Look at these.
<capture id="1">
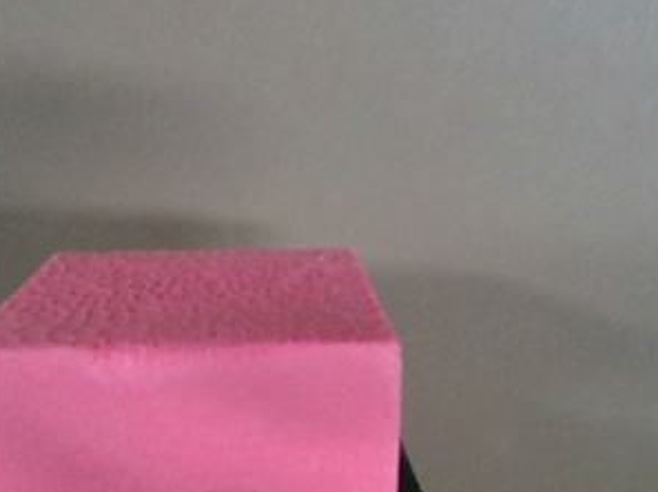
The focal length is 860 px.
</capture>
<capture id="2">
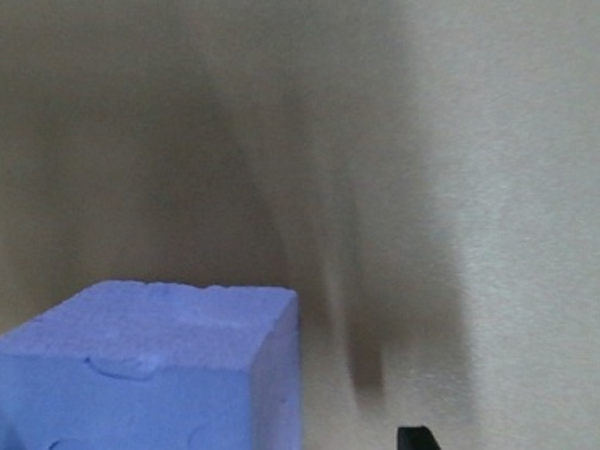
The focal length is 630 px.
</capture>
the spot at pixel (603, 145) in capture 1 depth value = 22.4 centimeters
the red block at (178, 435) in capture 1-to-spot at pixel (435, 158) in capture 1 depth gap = 11.2 centimeters
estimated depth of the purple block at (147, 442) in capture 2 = 12.4 centimeters
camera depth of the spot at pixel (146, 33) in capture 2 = 16.6 centimeters
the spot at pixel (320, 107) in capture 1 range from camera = 22.2 centimeters
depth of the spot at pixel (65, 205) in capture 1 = 22.9 centimeters
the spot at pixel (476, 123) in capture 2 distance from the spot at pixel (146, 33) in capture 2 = 9.1 centimeters
